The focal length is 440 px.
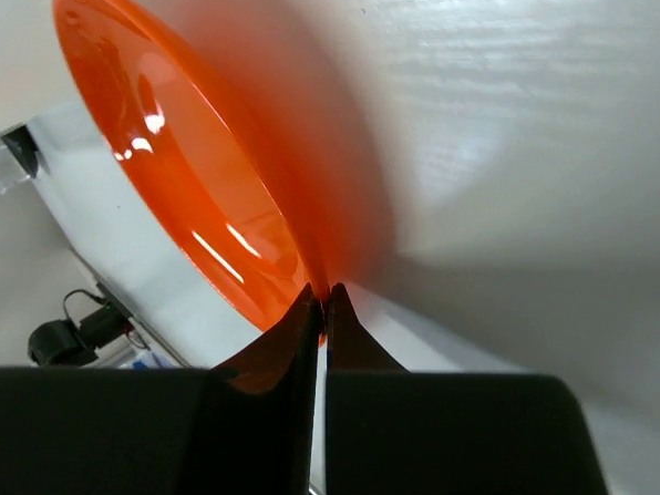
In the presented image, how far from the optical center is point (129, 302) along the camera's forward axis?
685 mm

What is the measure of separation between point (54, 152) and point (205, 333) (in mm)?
264

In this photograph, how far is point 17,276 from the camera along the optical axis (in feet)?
3.05

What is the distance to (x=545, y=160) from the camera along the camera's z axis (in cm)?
7.7

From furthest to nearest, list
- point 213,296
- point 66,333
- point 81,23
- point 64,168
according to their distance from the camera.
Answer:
point 66,333, point 64,168, point 213,296, point 81,23

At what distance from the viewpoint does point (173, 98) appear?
0.559ft

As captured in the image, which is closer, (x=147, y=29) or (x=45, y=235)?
(x=147, y=29)

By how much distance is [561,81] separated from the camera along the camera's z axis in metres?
0.07

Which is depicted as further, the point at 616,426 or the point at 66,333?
the point at 66,333

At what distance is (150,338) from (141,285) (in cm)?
18.3

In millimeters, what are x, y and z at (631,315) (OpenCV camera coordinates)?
(58, 13, 81)

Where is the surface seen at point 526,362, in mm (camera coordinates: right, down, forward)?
(50, 29, 109)

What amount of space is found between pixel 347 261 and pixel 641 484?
0.10m

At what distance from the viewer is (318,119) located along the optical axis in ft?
0.39

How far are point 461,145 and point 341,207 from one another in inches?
2.03

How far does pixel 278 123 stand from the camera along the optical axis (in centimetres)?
13.6

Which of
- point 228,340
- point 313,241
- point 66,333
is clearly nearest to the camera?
point 313,241

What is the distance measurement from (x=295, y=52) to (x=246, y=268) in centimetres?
11.7

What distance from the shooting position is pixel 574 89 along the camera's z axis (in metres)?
0.07

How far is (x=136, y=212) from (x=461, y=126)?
0.30m

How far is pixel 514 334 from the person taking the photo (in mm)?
107

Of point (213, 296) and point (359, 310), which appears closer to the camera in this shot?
point (359, 310)

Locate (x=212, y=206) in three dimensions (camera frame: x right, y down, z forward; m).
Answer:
(-0.055, -0.019, 0.203)
